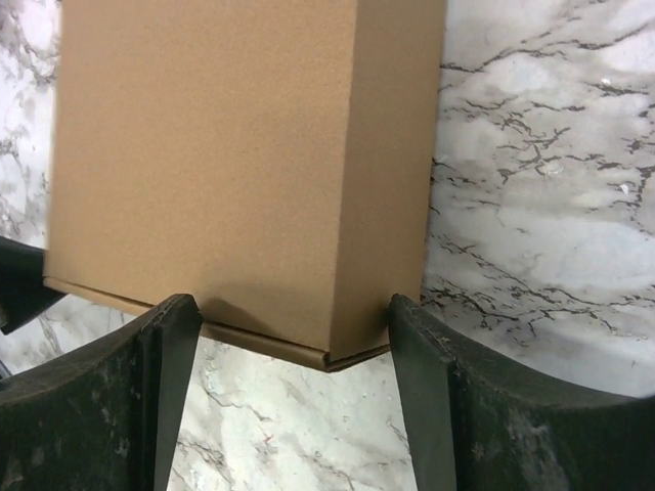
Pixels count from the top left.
the surface at [328, 88] depth estimate (mm): 132
the surface at [474, 183] depth estimate (mm): 171
the surface at [361, 344] depth estimate (mm): 142
the surface at [40, 170] depth estimate (mm): 395
